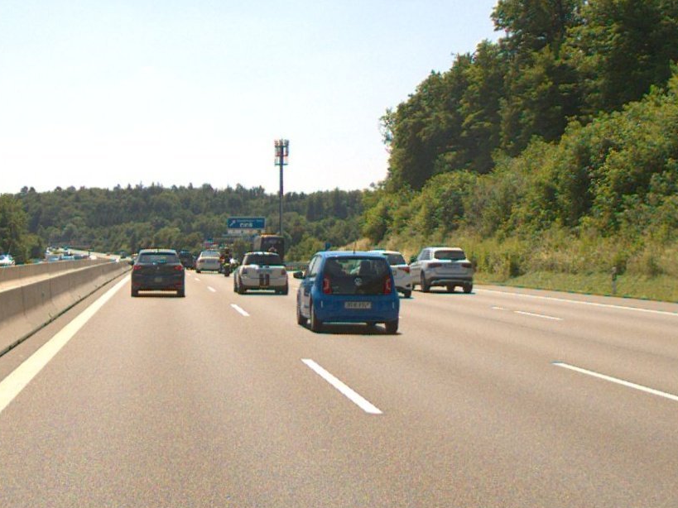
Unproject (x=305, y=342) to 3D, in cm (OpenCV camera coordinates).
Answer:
(-55, 136, 2167)

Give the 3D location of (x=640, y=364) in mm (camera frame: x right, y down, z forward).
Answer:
(4090, 1445, 18914)

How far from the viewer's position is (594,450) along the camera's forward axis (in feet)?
34.8

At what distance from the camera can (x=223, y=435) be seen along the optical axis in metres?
10.9

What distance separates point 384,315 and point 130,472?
47.7 ft

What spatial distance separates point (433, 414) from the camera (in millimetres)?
12679

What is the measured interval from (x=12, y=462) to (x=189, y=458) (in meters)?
1.29

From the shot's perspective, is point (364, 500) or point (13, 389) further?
point (13, 389)

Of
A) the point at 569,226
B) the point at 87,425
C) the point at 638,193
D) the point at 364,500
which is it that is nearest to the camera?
the point at 364,500

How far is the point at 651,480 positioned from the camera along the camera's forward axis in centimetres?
934

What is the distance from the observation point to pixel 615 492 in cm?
877

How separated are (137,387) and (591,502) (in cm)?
714

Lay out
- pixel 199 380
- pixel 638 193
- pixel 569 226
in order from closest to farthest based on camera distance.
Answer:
pixel 199 380, pixel 638 193, pixel 569 226

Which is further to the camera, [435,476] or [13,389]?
[13,389]

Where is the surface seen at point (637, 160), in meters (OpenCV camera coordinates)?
(13.61, -4.11, 63.35)

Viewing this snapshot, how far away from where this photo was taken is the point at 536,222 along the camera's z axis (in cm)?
7634

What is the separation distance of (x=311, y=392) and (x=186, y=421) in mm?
2753

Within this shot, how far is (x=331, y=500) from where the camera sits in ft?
27.1

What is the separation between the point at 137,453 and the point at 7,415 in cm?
261

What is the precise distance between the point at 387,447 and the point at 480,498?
2157 mm

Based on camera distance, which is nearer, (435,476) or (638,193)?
(435,476)

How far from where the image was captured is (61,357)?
715 inches

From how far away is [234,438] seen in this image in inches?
430
